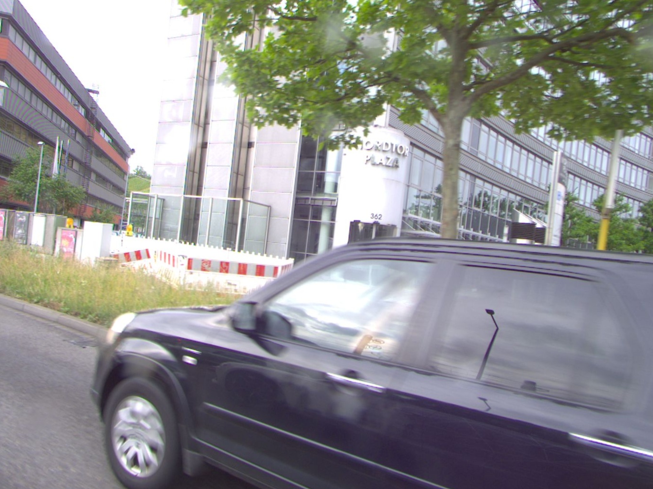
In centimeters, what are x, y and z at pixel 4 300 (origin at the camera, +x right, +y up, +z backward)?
(-555, -93, -788)

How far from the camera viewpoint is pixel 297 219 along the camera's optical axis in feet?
77.8

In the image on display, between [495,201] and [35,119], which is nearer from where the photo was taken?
[495,201]

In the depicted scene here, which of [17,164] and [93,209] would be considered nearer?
[17,164]

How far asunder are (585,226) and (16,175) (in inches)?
1810

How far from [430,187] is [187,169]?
52.4 ft

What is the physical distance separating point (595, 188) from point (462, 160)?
46497 mm

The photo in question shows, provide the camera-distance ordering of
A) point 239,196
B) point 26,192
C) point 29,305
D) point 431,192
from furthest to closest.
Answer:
point 26,192, point 431,192, point 239,196, point 29,305

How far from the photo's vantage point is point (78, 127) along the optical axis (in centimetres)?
6536

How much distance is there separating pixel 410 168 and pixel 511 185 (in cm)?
1341

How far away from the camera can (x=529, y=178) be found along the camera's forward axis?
36949 millimetres

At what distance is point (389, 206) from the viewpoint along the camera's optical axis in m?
20.7

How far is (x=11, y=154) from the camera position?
145 ft

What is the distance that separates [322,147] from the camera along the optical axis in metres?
7.28

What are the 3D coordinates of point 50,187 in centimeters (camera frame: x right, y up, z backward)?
(-2472, 488, -4142)

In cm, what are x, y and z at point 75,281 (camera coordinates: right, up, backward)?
(-478, -67, -877)

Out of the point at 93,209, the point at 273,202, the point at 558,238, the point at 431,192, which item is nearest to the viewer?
the point at 558,238

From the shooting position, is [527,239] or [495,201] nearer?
[527,239]

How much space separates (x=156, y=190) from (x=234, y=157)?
537 centimetres

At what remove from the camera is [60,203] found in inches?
1754

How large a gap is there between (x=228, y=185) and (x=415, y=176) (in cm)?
1022

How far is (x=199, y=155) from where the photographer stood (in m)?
25.9

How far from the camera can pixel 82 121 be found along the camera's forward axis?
67.2 m
